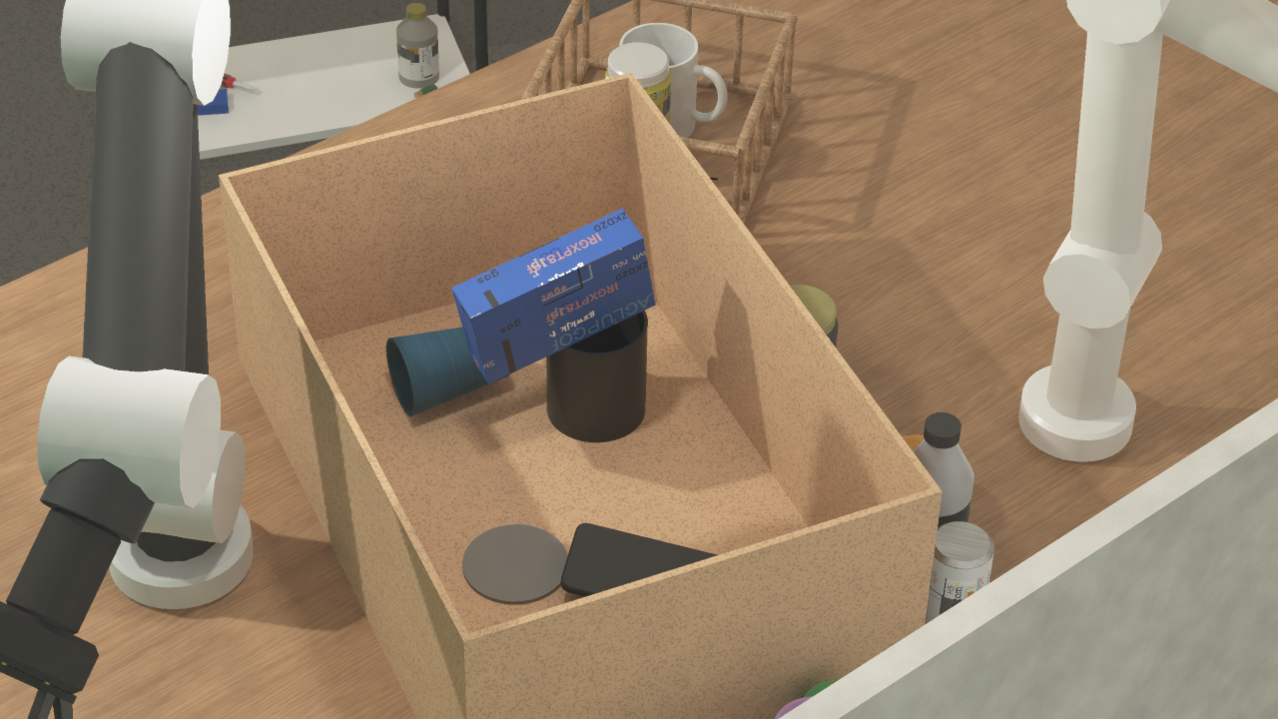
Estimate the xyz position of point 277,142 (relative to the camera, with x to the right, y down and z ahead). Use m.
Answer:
(-0.550, -0.330, 4.040)

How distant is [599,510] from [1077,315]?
0.454 m

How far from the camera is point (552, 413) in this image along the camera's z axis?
7.981ft

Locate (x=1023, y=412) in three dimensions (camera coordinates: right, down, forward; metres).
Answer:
(0.352, 0.049, 2.433)

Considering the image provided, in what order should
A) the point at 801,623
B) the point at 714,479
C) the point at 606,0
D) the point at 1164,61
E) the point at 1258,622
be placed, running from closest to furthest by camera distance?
the point at 1258,622 < the point at 801,623 < the point at 714,479 < the point at 1164,61 < the point at 606,0

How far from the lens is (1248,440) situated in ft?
5.222

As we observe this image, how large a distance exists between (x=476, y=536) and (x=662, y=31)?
67.1 centimetres

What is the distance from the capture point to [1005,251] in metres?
2.643

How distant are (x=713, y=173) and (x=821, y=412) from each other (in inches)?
21.13

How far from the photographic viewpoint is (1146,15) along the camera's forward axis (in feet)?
6.888

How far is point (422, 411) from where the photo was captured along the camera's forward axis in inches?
96.50

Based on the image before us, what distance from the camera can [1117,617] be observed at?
5.221ft

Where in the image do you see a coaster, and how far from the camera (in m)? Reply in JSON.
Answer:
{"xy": [514, 564], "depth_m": 2.304}

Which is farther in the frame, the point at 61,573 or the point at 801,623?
the point at 801,623

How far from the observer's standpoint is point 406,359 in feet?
7.870

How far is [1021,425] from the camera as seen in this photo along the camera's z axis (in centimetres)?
244.4

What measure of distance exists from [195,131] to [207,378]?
27.7 cm

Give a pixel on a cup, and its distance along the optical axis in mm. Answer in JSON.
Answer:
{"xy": [431, 368], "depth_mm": 2405}

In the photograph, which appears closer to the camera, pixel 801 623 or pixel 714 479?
pixel 801 623
